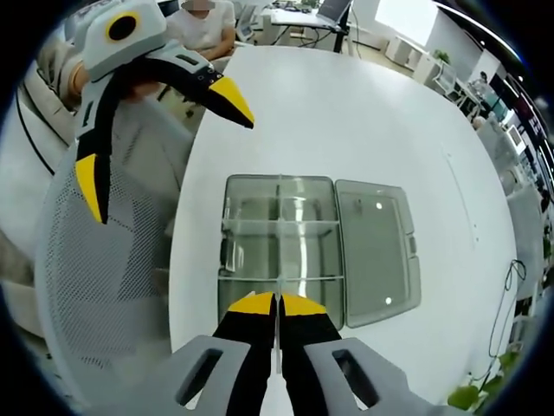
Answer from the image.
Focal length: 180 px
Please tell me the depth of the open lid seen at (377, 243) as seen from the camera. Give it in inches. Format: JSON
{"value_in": 7.5}
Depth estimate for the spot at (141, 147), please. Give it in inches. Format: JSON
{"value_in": 7.5}
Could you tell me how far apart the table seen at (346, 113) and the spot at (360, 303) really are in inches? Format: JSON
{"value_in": 13.1}
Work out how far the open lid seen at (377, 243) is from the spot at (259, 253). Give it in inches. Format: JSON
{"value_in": 5.5}
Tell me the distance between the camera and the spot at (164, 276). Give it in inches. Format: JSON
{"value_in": 7.9}
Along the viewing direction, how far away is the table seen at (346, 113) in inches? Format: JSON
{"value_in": 12.2}
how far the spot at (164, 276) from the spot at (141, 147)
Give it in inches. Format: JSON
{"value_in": 7.0}
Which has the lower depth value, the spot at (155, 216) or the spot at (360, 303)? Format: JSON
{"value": "spot at (360, 303)"}
